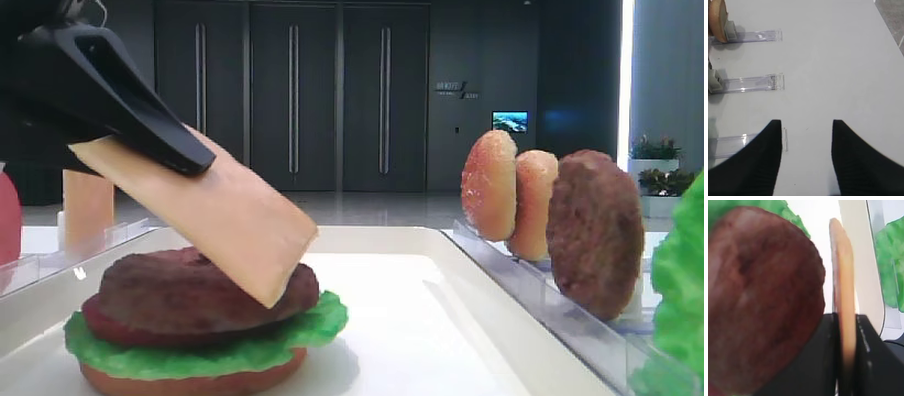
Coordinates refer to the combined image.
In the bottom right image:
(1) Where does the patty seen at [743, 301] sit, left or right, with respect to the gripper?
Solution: left
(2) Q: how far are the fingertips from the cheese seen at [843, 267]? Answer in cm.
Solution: 3.7
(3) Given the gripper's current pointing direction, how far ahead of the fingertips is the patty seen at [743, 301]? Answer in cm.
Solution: 0.8
